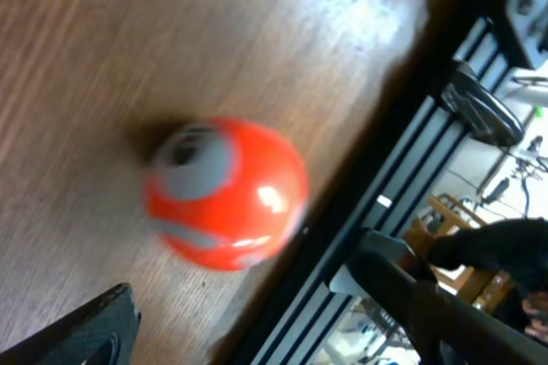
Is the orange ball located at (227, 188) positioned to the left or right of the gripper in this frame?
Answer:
From the hand's current position, the orange ball located at (227, 188) is to the left.
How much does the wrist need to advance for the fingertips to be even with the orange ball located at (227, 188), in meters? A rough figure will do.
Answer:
The gripper's remaining advance to be level with the orange ball located at (227, 188) is 0.02 m.
